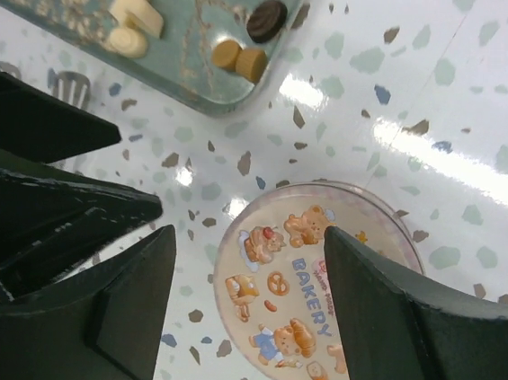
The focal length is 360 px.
**Question:** Is the tray near column 204, row 12 leftwards compared to the claw?
A. Yes
B. No
**Answer:** A

**Question:** Hey, is the chocolate near column 268, row 18 within 10 inches of your fingertips right now?
A. Yes
B. No
**Answer:** A

**Question:** fingertips to the tray near column 204, row 12, forward component along the gripper's axis only?
A. 9.0 inches
B. 6.1 inches
**Answer:** A

